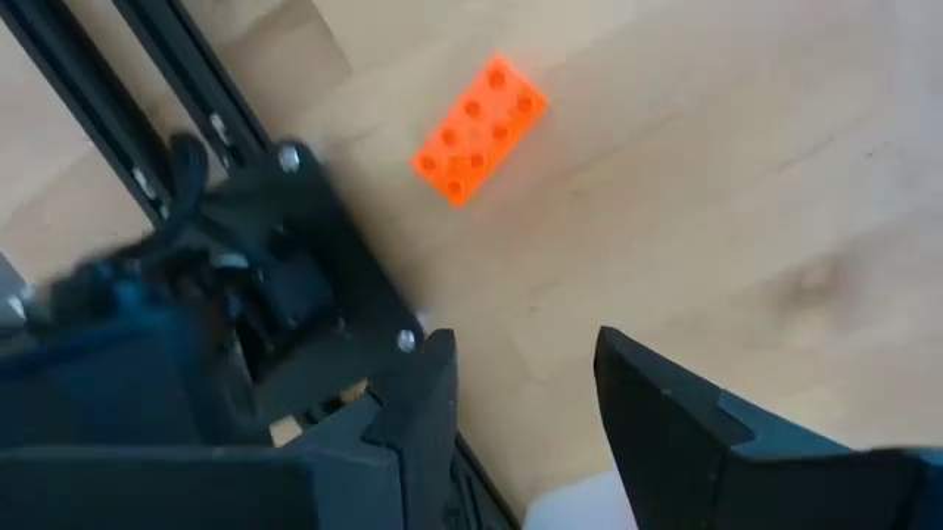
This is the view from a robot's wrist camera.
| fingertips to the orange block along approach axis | 5.2in |
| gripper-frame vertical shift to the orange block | up by 2.0in |
